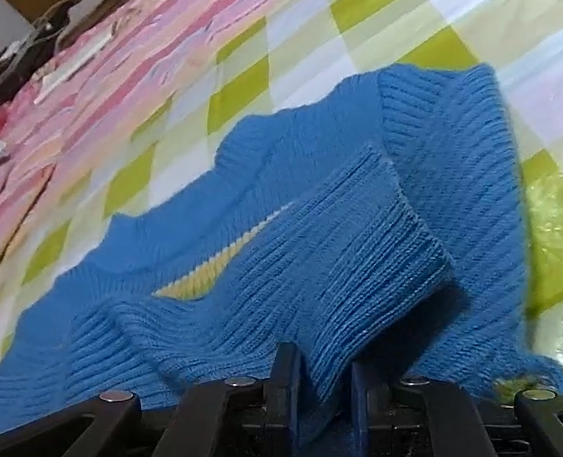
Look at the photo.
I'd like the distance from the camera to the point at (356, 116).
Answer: ~25.1 centimeters
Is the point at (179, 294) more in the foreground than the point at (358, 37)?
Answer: Yes
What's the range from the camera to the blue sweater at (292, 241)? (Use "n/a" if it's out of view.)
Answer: ~17.1 centimeters
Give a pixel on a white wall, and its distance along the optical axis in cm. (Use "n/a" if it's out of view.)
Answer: n/a
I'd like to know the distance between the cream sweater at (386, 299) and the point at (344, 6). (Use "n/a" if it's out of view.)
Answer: n/a
